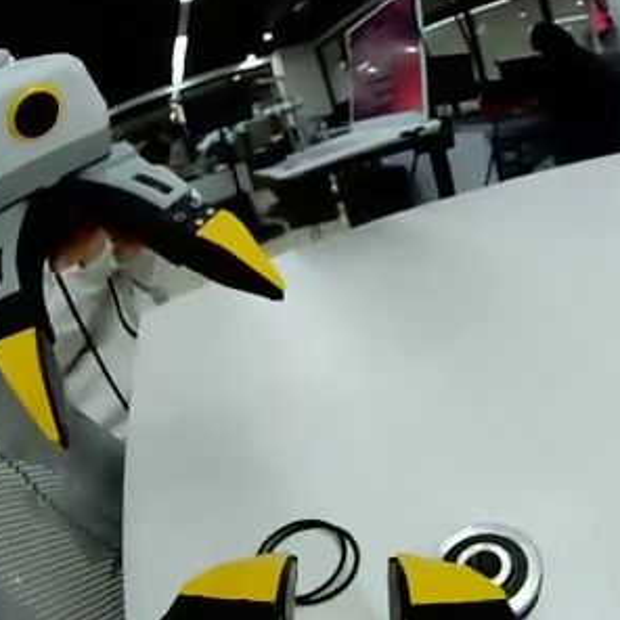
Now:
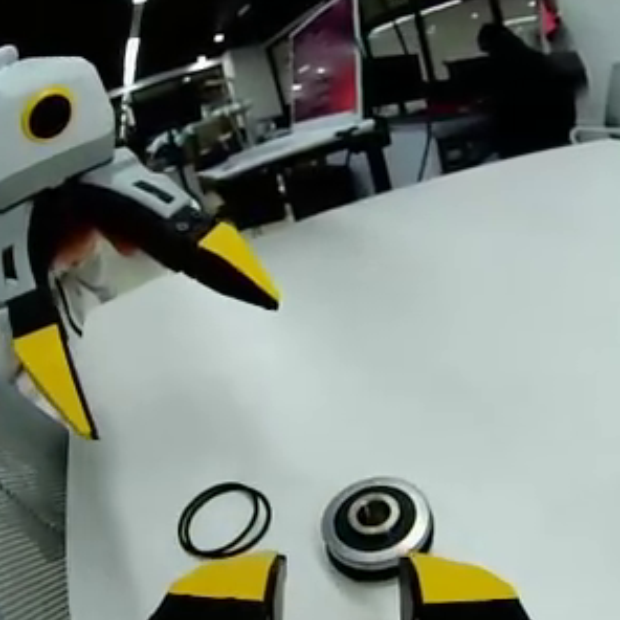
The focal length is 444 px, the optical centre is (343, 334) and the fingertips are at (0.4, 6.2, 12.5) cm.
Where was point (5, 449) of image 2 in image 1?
[50, 460]
